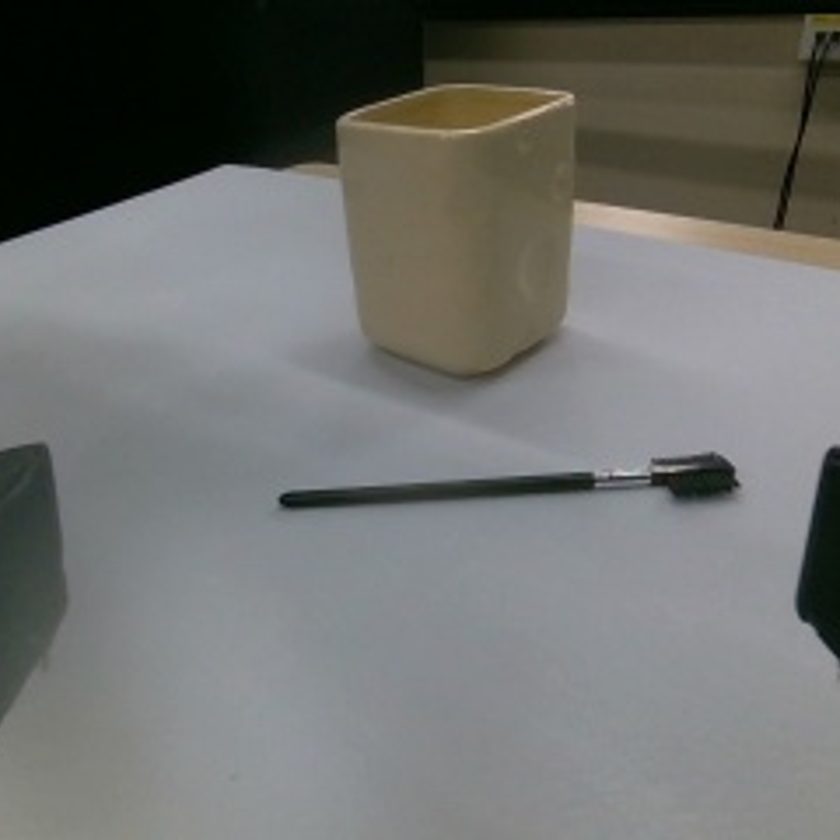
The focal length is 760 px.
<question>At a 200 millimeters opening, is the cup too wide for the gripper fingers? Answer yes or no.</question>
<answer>no</answer>
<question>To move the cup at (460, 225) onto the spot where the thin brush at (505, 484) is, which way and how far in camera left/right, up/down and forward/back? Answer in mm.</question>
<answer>right 13 millimeters, down 100 millimeters, back 23 millimeters</answer>
